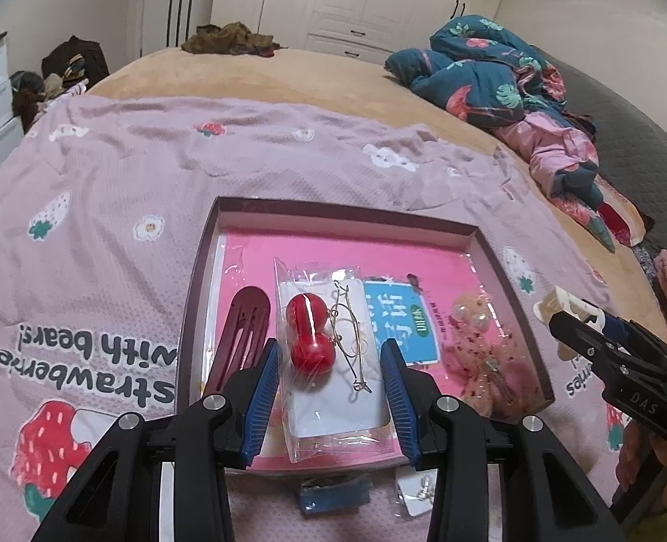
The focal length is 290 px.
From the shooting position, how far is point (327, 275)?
147mm

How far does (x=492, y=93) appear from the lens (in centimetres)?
80.0

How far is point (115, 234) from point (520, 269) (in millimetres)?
493

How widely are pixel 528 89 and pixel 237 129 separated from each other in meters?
1.09

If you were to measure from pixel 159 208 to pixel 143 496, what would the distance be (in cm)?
29.3

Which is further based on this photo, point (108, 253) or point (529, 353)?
point (529, 353)

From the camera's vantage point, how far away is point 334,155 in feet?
1.33

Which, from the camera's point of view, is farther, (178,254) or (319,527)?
(178,254)

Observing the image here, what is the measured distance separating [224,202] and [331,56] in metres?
1.39

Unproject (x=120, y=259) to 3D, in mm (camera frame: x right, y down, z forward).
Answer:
(-195, -12, 218)

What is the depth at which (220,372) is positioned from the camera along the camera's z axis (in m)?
0.18

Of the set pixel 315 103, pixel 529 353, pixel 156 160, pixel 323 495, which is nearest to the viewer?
pixel 323 495

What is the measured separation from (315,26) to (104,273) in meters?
2.51

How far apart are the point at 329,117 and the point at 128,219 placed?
15.40 inches

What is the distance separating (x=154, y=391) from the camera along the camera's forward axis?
168 millimetres

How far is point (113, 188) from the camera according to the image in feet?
0.88

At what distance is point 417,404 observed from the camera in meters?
0.08

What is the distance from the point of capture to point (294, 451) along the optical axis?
9.9 centimetres

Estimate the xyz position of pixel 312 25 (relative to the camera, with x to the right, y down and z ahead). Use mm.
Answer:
(-155, -1971, 1744)

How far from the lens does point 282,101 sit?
56.8 cm

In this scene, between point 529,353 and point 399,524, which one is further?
point 529,353

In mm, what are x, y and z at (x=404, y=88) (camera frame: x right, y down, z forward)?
(301, -772, 1043)

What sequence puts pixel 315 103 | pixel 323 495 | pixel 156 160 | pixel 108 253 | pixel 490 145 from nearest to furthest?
pixel 323 495
pixel 108 253
pixel 156 160
pixel 315 103
pixel 490 145
